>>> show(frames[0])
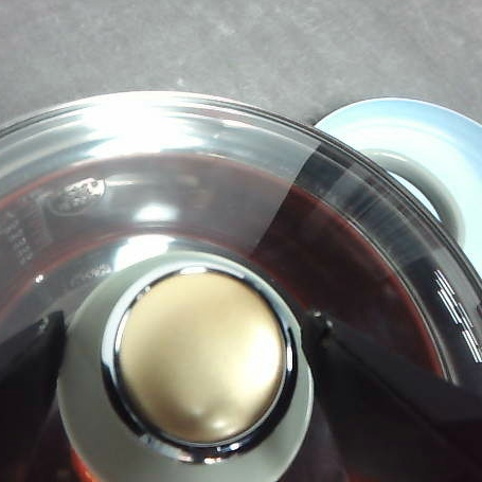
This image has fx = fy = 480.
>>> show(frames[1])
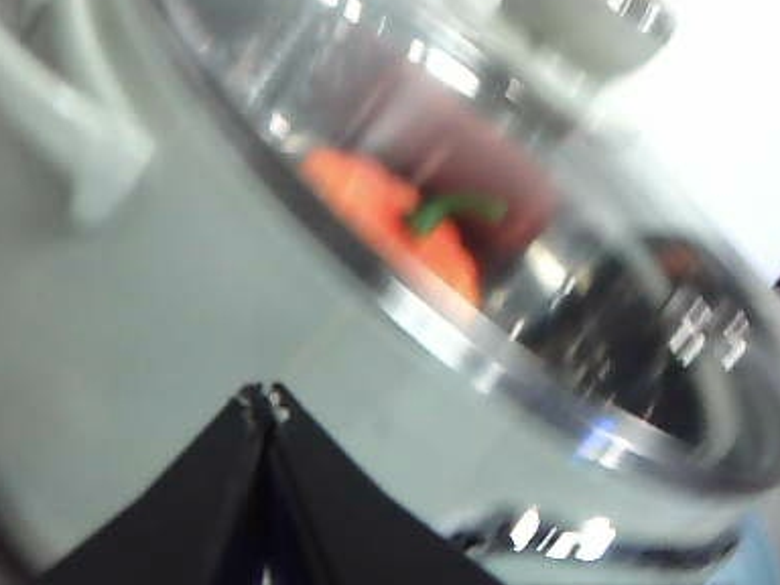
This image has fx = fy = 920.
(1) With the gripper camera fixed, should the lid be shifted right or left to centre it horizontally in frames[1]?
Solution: left
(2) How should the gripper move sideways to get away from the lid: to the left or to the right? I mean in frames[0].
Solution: right
